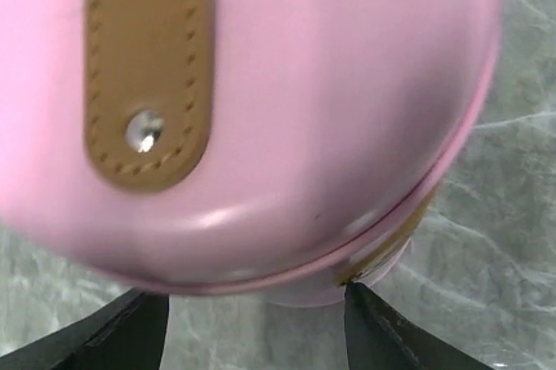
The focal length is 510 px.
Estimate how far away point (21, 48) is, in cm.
8.0
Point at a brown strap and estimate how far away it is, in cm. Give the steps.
Pixel: (146, 63)
Endpoints: (85, 56), (211, 56)
Apparent span = 211 − 85 = 126 px
Actual span ≈ 1.9 cm
Depth = focal length × actual span / apparent span = 510 × 1.9 / 126 = 7.7 cm
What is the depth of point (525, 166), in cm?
22.1
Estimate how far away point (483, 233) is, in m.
0.219
